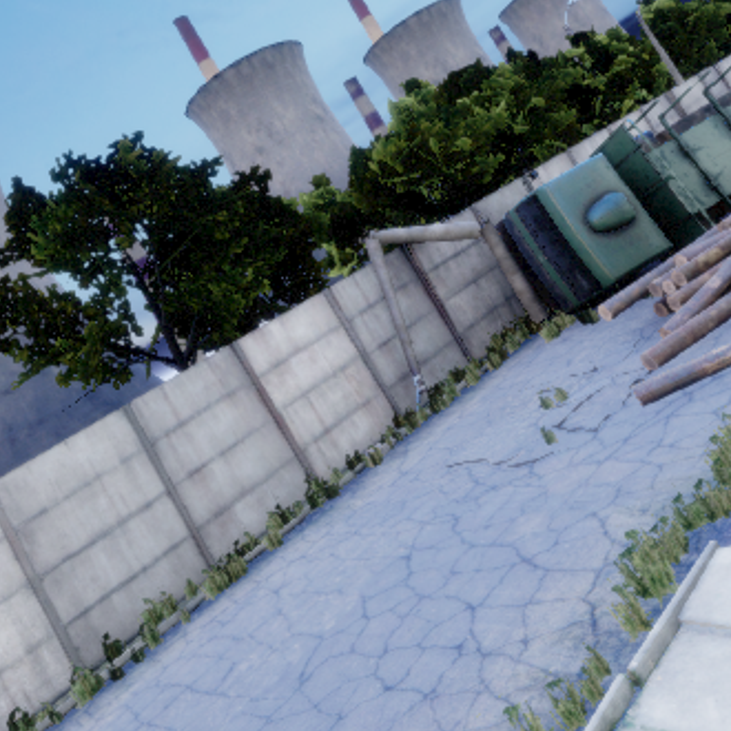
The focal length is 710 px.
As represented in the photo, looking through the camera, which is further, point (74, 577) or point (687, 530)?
point (74, 577)

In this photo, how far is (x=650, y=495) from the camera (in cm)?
879

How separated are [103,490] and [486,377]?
923cm

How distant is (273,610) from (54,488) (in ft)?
15.9

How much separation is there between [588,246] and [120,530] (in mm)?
11916

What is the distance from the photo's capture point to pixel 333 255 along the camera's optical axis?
47802 millimetres

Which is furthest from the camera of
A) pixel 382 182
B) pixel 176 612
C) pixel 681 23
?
pixel 681 23

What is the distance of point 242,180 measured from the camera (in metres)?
18.4

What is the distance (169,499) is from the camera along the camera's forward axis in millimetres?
14226

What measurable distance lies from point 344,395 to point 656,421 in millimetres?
7997

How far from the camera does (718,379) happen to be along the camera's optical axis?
1073cm

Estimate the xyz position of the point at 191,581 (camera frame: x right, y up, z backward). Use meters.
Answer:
(-3.40, -4.02, -14.04)

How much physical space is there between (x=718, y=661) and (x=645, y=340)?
8890 mm

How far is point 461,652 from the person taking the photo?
7.82 metres

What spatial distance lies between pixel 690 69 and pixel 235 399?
51.1m

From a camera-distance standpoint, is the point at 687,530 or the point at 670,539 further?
the point at 687,530

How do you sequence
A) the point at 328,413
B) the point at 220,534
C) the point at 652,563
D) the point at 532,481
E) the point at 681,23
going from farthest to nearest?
the point at 681,23 → the point at 328,413 → the point at 220,534 → the point at 532,481 → the point at 652,563

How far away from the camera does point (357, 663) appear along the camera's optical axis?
865 centimetres

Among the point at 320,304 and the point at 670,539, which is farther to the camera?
the point at 320,304

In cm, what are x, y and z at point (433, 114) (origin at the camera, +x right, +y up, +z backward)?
(241, 925, -2530)

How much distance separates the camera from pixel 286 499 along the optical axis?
15.7 metres

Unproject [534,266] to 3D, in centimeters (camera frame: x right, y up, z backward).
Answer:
(423, 264, -1871)

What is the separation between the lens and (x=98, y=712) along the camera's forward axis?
440 inches
